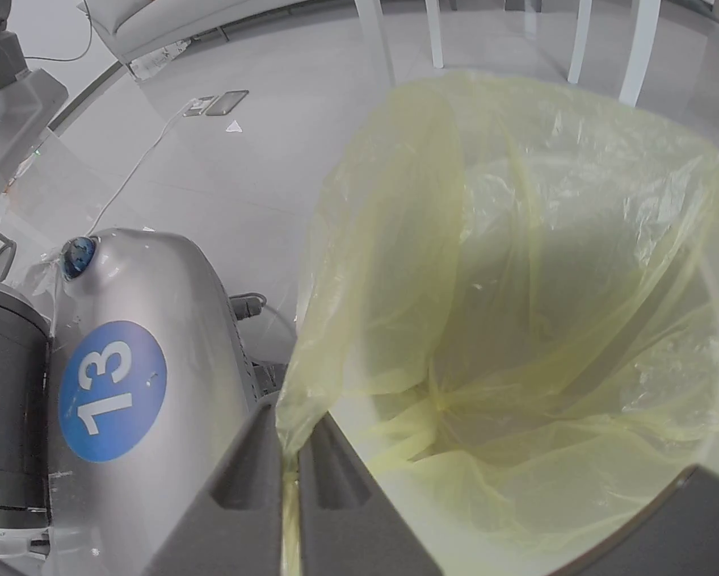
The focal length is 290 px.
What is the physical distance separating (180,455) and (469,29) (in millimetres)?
1114

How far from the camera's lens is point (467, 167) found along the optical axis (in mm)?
173

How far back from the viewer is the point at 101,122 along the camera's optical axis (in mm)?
1085

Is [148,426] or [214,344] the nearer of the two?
[148,426]

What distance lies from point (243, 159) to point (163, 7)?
50.62 inches

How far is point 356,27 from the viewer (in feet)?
2.815

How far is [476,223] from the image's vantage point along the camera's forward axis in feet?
0.613

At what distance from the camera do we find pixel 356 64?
28.06 inches

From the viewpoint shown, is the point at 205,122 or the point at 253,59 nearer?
the point at 205,122

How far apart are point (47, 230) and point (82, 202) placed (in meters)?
0.224

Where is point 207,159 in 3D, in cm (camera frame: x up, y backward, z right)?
(33.2, -64.8, -38.6)

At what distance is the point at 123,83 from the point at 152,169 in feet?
5.475

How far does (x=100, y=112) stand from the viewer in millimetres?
1183

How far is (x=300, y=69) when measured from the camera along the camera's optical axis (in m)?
0.770

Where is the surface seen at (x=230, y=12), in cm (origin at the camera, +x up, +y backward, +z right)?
(126.3, -90.3, -52.4)

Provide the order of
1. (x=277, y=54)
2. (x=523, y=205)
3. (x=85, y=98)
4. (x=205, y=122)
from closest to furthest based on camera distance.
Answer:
(x=523, y=205) < (x=205, y=122) < (x=277, y=54) < (x=85, y=98)

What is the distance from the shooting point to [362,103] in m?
0.619

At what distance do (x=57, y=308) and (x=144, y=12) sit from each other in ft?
6.040

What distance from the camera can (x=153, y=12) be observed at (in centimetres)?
85.4

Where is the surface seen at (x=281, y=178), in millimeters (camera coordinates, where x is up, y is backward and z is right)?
(224, -561, -155)

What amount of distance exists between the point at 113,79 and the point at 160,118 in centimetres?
156.6

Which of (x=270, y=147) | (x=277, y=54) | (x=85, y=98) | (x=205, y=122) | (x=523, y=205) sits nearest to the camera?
(x=523, y=205)
